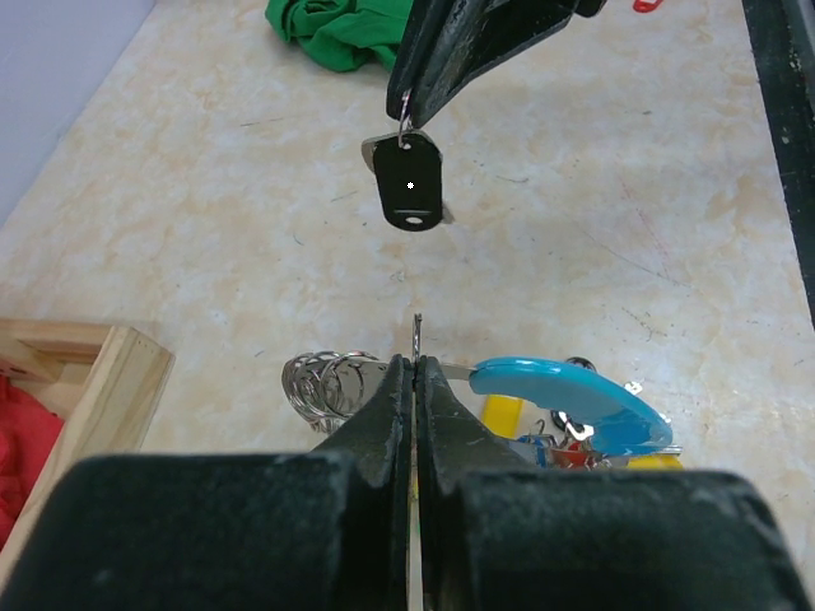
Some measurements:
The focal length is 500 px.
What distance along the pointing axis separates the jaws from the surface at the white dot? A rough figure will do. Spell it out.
Forty-eight millimetres.
